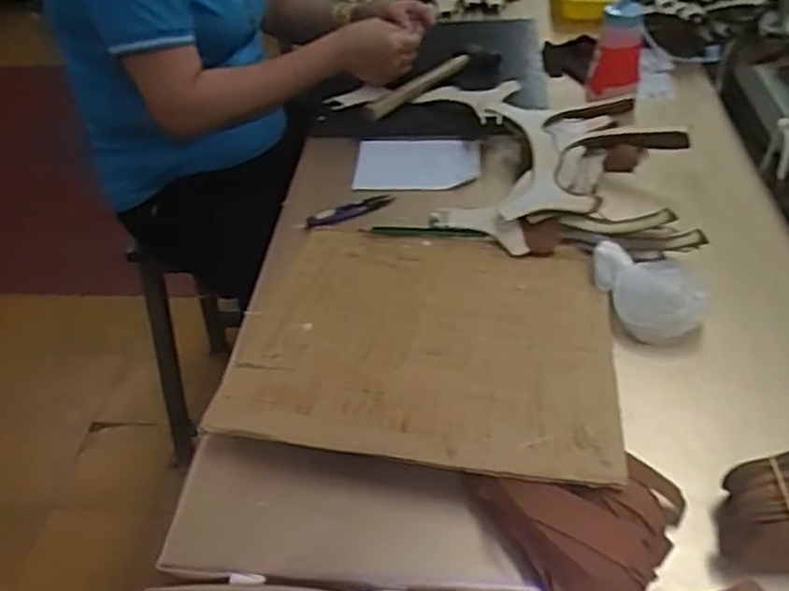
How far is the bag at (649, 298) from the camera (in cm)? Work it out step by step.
Opposite edges: (595, 285), (701, 286)
Physical span ≈ 9.3 cm
Span in pixels = √((701 − 595)² + (286 − 285)²) = 106 px
Focal length ≈ 700 px
Distance = focal length × physical span ÷ span in pixels = 700 × 9.3 ÷ 106 = 61.4 cm
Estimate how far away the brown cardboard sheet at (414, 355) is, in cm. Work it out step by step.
Opposite edges: (203, 414), (625, 460)
Physical span ≈ 36.2 cm
Span in pixels = √((625 − 203)² + (460 − 414)²) = 424 px
Distance = focal length × physical span ÷ span in pixels = 700 × 36.2 ÷ 424 = 59.8 cm
